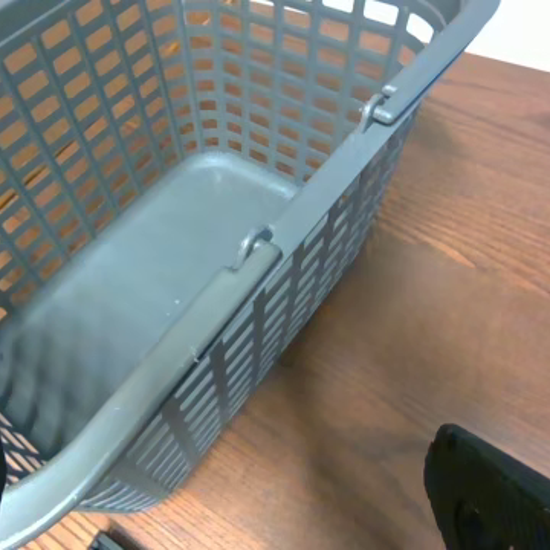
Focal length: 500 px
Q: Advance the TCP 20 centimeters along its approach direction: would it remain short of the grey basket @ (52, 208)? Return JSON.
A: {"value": true}
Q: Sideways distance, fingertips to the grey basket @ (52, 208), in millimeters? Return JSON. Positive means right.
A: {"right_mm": -148}
